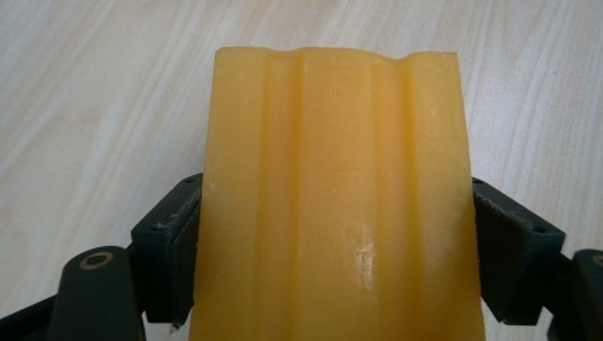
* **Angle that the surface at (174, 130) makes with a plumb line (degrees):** 90
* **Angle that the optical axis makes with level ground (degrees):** 76
